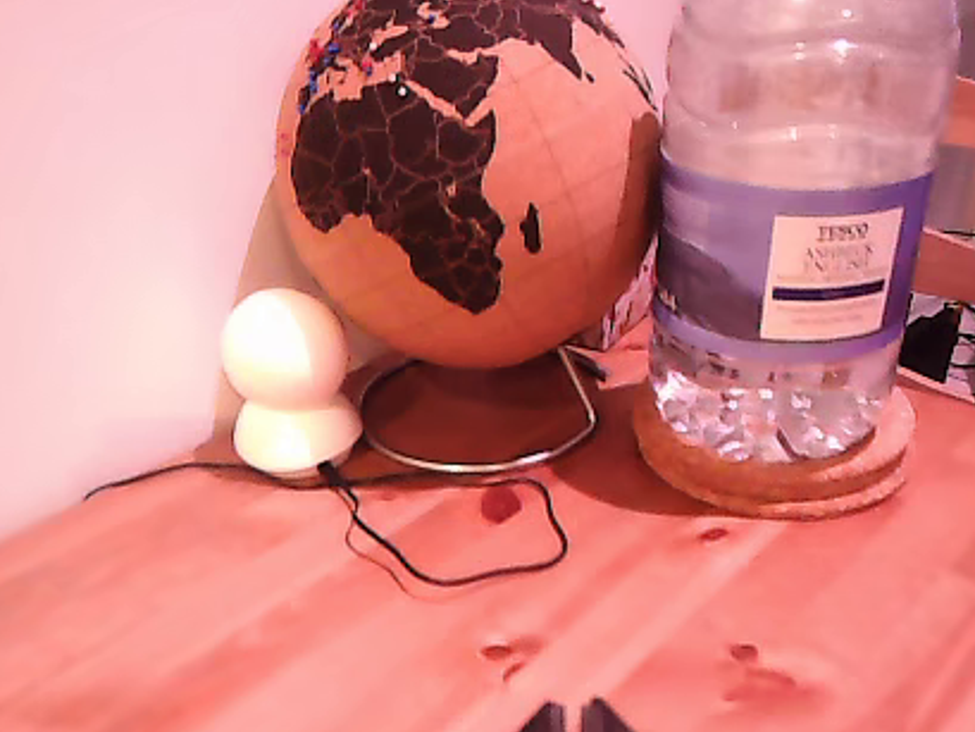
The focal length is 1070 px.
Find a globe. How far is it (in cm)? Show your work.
Position in the image: (473, 153)
Opposite edges: (277, 146), (653, 177)
Size in the image = √((653 - 277)² + (177 - 146)²) = 377 px
Physical size ≈ 22.5 cm
Depth = focal length × physical size / size in the image = 1070 × 22.5 / 377 = 63.9 cm
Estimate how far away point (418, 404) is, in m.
0.793
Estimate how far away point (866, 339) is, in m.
0.620
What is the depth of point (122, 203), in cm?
64.3
